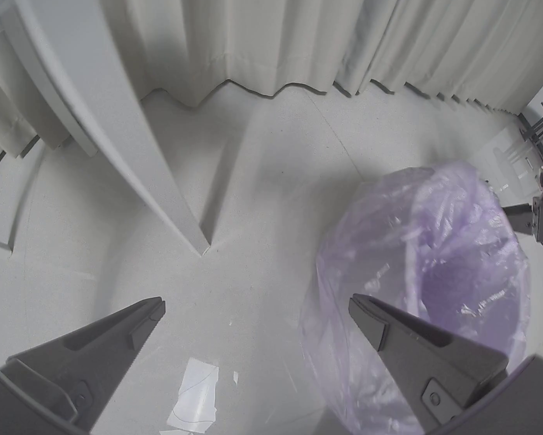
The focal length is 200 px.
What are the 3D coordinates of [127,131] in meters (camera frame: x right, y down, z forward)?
(-0.068, -0.040, 0.075)

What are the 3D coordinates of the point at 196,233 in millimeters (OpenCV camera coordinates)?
(-94, 21, 239)

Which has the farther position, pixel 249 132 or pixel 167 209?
pixel 249 132

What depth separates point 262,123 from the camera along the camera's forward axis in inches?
18.14

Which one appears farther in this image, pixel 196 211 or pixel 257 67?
pixel 257 67

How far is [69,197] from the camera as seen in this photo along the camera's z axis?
310 mm

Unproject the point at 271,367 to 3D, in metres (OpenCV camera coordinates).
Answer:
(0.005, 0.242, 0.283)

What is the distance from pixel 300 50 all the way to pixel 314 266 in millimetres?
517

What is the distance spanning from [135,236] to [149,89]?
403mm

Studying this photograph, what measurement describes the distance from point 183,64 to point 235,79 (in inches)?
7.11

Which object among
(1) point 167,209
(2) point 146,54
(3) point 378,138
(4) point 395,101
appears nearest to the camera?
(1) point 167,209

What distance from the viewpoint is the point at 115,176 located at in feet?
1.141

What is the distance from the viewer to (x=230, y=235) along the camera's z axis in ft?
1.149

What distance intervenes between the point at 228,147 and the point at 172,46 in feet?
0.826

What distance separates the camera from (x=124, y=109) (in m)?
0.066

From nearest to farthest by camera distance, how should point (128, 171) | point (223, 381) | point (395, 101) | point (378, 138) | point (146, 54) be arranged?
point (128, 171)
point (223, 381)
point (146, 54)
point (378, 138)
point (395, 101)

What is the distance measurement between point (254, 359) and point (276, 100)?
1.950 feet

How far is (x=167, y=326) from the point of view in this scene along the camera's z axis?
279mm

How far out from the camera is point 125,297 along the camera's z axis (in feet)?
0.912

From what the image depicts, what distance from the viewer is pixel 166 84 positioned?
0.393 meters

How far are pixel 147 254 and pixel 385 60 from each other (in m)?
0.878

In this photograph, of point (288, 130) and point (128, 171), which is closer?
point (128, 171)

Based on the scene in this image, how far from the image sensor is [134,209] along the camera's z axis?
0.333m
